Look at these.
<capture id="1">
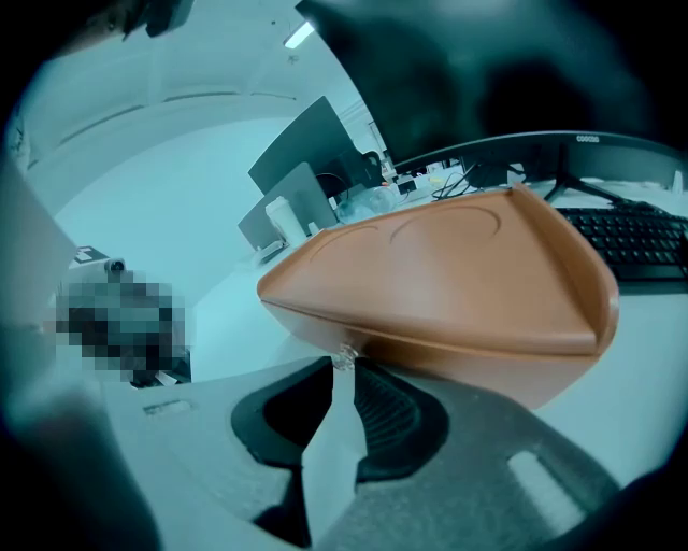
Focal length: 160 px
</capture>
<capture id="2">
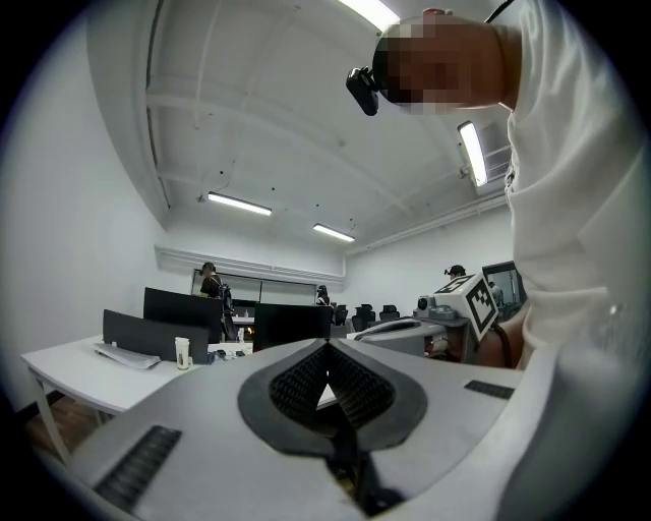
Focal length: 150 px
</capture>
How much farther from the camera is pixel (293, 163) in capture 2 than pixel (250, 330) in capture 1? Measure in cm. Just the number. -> 217.5
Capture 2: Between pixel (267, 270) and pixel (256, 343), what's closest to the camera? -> pixel (256, 343)
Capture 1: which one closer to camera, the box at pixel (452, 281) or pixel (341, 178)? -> box at pixel (452, 281)
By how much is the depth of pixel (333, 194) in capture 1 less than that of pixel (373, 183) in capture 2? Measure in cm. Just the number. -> 201.4
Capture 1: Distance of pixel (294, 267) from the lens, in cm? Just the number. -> 19.2
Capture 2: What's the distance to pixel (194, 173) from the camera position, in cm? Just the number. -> 225.6
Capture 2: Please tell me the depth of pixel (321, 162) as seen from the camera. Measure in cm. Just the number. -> 245.2
